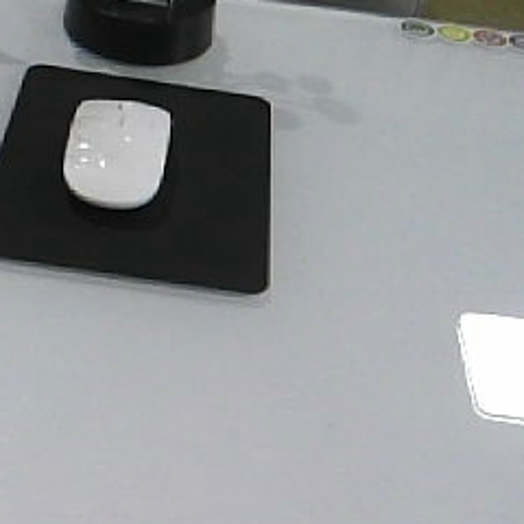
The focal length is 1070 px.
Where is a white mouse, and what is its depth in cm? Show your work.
Position in the image: (118, 136)
Edges: (68, 144), (165, 163)
Apparent span = √((165 − 68)² + (163 − 144)²) = 99 px
Actual span ≈ 5.6 cm
Depth = focal length × actual span / apparent span = 1070 × 5.6 / 99 = 60.5 cm
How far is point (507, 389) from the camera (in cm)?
54.5
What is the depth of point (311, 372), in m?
0.538
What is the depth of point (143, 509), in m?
0.464
